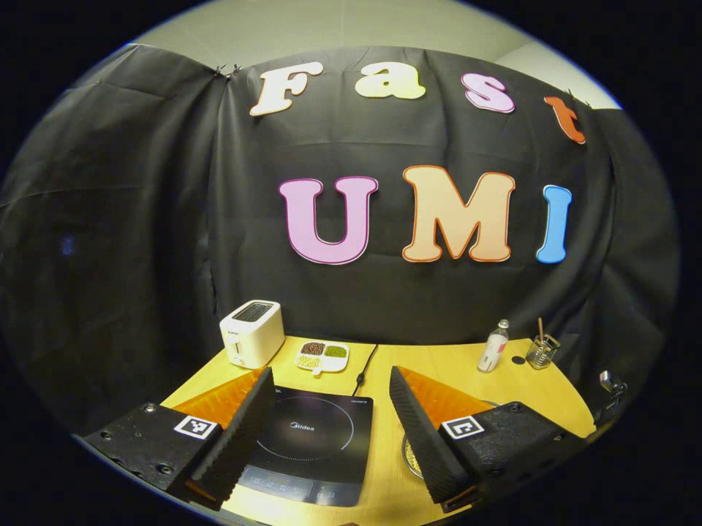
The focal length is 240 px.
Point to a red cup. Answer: not in this picture
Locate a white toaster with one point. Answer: (x=250, y=332)
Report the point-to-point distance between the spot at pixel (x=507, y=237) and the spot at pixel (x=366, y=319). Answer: 20.9 inches
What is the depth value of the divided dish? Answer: 25.8 inches
